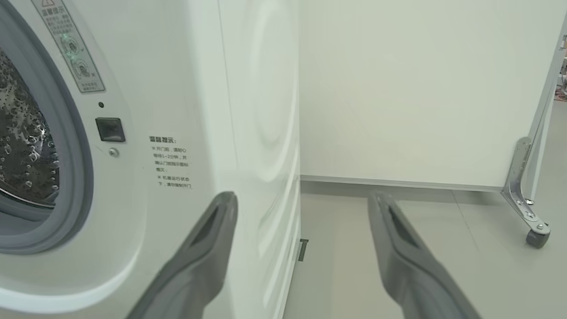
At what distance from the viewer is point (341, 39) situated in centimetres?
84.5

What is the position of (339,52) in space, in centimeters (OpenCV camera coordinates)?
(12.9, -25.6, 85.7)

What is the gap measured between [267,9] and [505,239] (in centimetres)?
80.8

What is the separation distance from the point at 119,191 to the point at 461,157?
0.87m

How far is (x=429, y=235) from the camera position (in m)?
0.85

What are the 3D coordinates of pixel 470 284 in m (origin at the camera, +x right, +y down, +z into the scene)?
(0.389, 0.263, 0.684)

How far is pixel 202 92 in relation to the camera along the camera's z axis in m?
0.24

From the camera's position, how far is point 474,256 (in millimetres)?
774

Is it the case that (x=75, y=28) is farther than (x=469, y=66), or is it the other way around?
(x=469, y=66)

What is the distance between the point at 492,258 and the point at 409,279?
84.4cm

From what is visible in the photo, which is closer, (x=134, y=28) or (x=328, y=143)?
(x=134, y=28)

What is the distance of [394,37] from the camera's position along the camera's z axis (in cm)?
82.5

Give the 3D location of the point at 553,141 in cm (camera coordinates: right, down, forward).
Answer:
(116.1, -7.8, 146.0)

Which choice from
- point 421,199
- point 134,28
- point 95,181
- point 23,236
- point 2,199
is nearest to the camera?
point 134,28

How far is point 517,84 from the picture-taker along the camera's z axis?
0.82 meters

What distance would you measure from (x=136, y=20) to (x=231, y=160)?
119 mm

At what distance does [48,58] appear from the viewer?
0.27 m

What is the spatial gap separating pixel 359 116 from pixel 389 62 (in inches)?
5.85

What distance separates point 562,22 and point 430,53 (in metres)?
0.28

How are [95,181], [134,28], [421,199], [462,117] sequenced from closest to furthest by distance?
[134,28] < [95,181] < [462,117] < [421,199]

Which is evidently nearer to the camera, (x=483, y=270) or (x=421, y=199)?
(x=483, y=270)

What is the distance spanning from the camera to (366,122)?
913 mm

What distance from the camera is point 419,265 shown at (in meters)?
0.08
